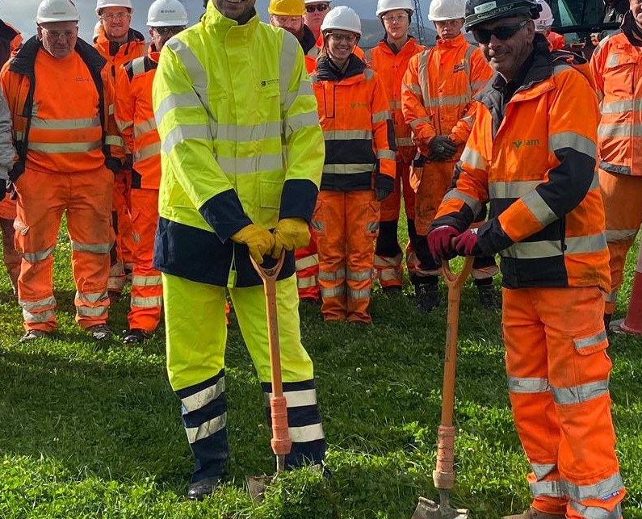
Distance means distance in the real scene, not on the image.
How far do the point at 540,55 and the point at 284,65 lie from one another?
1.20 m

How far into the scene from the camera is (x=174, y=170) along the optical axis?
13.4 ft

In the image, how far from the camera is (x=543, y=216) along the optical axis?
3.47 metres

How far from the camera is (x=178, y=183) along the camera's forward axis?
4104 mm

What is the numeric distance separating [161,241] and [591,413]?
1999 millimetres

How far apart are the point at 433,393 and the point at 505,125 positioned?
228 cm

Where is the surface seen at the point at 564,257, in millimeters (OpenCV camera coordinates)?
(961, -14, 3588)

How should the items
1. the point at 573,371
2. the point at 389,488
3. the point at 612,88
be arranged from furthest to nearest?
the point at 612,88 → the point at 389,488 → the point at 573,371

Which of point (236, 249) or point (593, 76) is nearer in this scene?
point (236, 249)

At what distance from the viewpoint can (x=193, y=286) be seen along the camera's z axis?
423cm

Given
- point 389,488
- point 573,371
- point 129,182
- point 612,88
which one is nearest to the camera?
point 573,371

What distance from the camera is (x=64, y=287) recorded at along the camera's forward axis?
8.45 meters

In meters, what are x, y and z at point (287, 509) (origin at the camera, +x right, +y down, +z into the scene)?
(-0.13, 0.98, 3.71)

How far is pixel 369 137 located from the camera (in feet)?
22.5

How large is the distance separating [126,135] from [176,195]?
2.99 metres

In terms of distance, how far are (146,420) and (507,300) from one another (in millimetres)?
2337

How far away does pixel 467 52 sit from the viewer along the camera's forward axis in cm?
708

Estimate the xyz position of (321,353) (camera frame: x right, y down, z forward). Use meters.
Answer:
(0.01, 0.63, 6.37)

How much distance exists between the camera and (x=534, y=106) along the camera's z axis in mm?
3622

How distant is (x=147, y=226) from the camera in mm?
7025

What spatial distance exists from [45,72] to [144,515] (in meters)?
3.61

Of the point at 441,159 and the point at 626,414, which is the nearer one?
the point at 626,414

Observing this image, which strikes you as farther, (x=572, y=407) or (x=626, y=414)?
(x=626, y=414)
